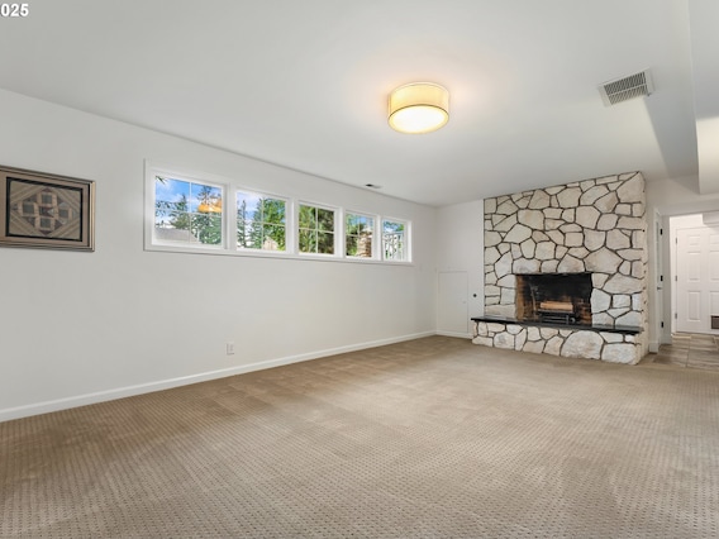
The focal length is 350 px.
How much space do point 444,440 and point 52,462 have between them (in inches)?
101

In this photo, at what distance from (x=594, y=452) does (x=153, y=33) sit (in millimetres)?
3993

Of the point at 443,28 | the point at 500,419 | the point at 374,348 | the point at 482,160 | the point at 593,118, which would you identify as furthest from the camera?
the point at 374,348

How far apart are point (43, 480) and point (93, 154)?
2819 mm

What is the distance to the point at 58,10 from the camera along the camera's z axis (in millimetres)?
2194

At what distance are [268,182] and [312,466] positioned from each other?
371 centimetres

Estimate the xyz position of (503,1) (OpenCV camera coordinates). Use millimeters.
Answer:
(832, -1544, 1991)

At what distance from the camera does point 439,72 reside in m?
2.69

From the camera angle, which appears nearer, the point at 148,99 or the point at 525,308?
the point at 148,99

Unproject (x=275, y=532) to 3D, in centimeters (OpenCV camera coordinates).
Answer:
(-38, 119, 162)

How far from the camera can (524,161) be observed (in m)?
4.62

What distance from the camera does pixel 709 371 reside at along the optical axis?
4182mm

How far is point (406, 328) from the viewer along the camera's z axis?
6.94m

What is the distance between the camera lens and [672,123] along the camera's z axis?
11.1 feet

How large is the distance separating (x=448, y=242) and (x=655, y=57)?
5.16 meters

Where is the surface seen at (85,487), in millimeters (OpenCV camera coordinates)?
(-1516, 1212, 2031)

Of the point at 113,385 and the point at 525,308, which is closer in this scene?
the point at 113,385

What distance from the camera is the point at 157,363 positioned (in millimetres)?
3847

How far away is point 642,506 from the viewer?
1681 millimetres

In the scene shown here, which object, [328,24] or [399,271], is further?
[399,271]

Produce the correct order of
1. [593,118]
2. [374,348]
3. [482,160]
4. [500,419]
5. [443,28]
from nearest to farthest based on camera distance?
[443,28] < [500,419] < [593,118] < [482,160] < [374,348]

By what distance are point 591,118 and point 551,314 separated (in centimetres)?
375

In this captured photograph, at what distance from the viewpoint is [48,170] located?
331 cm
